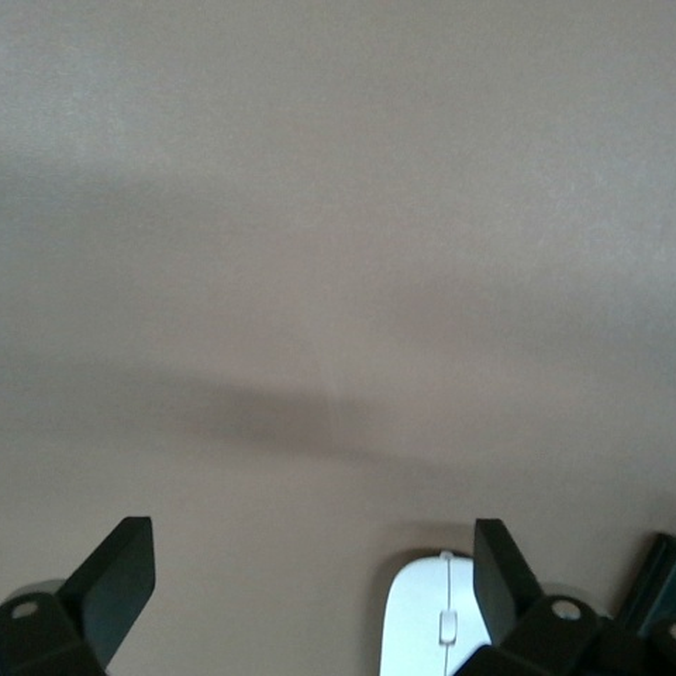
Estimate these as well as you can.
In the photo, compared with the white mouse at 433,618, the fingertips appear higher.
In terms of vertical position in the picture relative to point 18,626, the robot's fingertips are further up.
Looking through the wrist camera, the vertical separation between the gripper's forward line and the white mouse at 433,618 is 6.3 cm down.
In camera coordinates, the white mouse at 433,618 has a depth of 23.6 cm.
